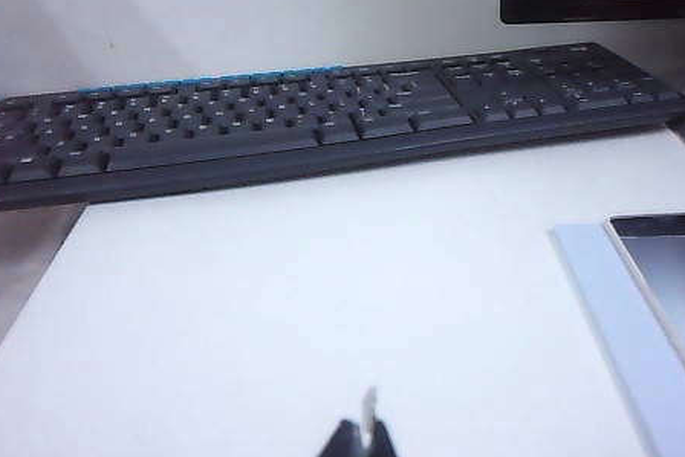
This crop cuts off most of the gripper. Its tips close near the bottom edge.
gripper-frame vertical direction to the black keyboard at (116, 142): Down
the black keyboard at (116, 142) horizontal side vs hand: Left
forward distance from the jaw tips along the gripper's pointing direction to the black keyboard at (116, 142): 290 mm
